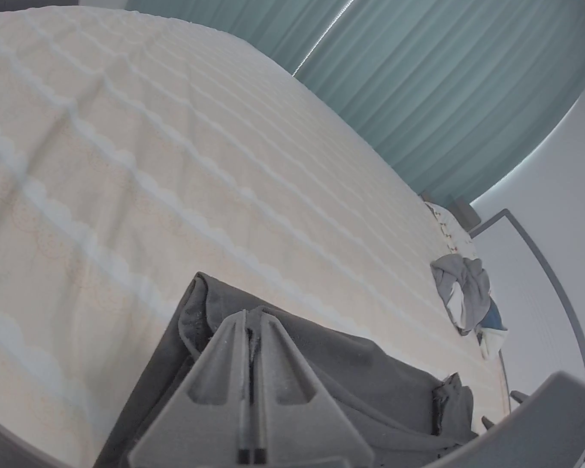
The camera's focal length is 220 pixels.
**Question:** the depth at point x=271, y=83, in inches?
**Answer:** 23.7

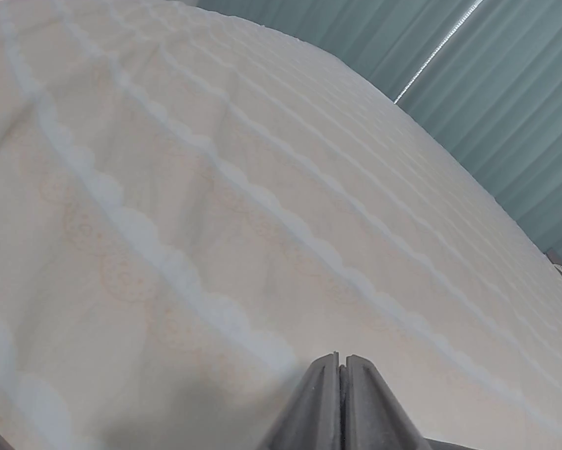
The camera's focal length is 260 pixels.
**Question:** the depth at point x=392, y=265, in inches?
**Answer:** 7.4

